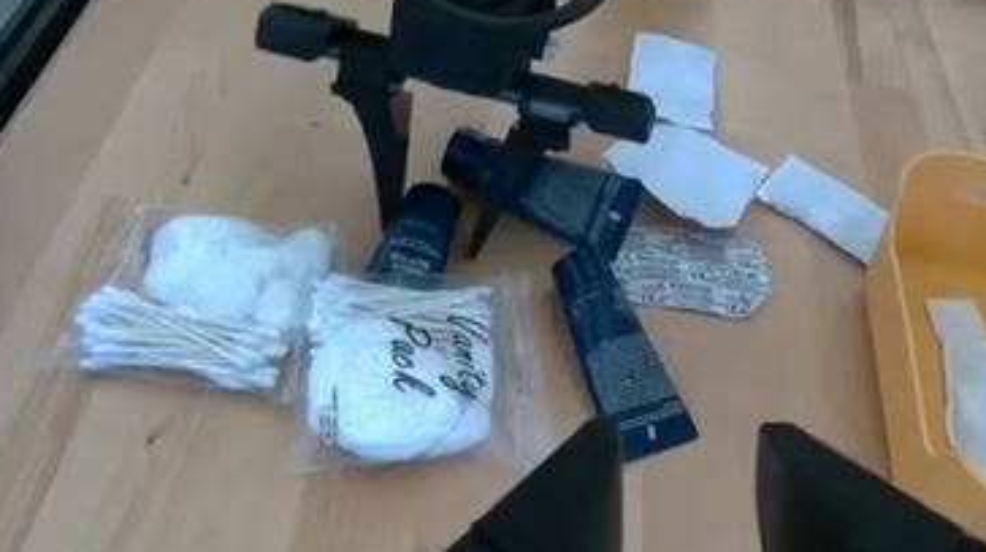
1. Could a parallel gripper set to 2 cm close around the dark blue shave butter tube located at (635, 396)?
nope
2. From where this photo was taken, how far away is the dark blue shave butter tube located at (635, 396) in cm?
40.3
